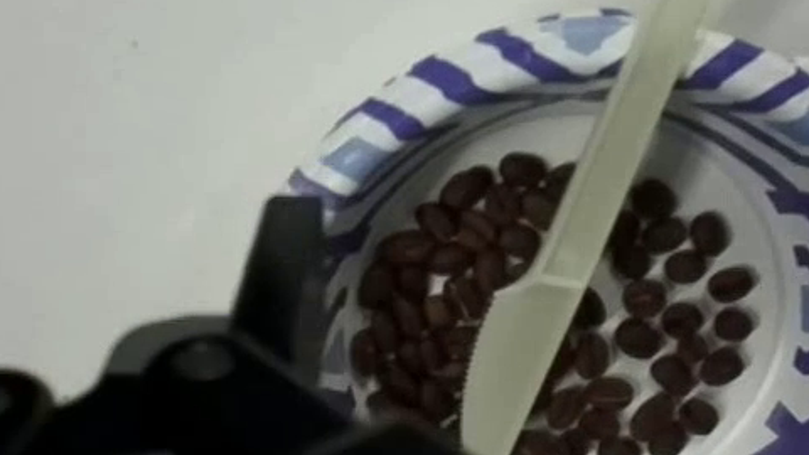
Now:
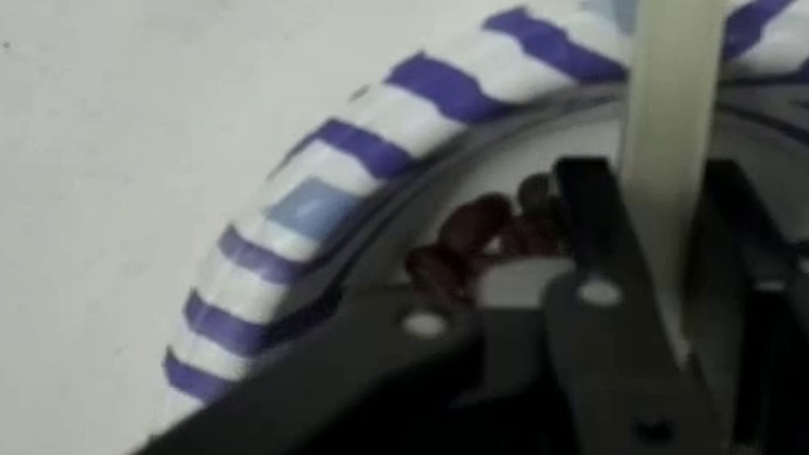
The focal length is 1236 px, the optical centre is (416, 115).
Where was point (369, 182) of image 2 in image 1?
[395, 142]
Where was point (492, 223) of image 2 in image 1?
[480, 187]
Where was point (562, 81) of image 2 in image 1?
[529, 79]
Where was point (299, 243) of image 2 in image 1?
[344, 182]
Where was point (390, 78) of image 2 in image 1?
[410, 72]
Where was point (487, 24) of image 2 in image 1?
[479, 38]
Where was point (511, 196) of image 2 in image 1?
[494, 168]
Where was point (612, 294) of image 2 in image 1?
on the gripper
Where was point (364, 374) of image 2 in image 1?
on the gripper
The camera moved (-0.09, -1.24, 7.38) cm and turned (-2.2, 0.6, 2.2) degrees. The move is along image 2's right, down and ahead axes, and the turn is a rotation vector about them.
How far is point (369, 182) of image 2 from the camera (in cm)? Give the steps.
In image 1: (395, 142)
Lens distortion: small
With the camera's turn undone = (395, 142) rotated by (2.2, -0.6, -2.2) degrees = (382, 96)
Disparity in y = 96 - 182 = -86 px
Pixels from centre = 96 - 115 = -19 px
Depth = (focal length * move down - pixels from centre * move ahead) / disparity = (1236 * (-1.24) - (-19) * 7.38) / (-86) = (-1532.64 - (-140.22)) / (-86) = -1392.42 / (-86) = 16.2 cm
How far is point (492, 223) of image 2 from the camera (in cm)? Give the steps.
In image 1: (480, 187)
Lens distortion: small
With the camera's turn undone = (480, 187) rotated by (2.2, -0.6, -2.2) degrees = (469, 137)
Disparity in y = 137 - 223 = -86 px
Pixels from centre = 137 - 115 = 22 px
Depth = (focal length * move down - pixels from centre * move ahead) / disparity = (1236 * (-1.24) - 22 * 7.38) / (-86) = (-1532.64 - 162.36) / (-86) = -1695 / (-86) = 19.7 cm
